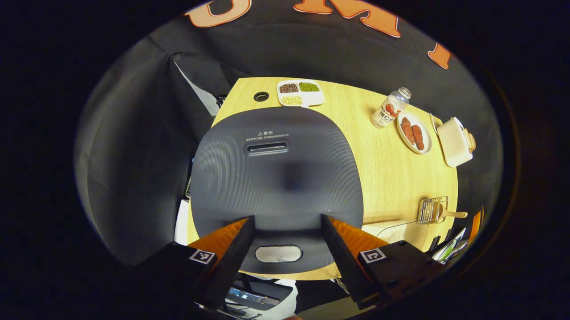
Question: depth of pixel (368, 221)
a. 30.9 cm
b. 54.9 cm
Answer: a

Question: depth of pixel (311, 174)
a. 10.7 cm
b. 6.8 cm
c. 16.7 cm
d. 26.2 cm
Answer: c

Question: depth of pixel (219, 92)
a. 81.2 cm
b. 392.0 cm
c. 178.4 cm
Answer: a

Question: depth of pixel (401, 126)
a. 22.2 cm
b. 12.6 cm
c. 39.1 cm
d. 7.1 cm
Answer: c

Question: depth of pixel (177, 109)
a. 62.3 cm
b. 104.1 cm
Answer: a

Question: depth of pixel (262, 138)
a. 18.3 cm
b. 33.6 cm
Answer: a

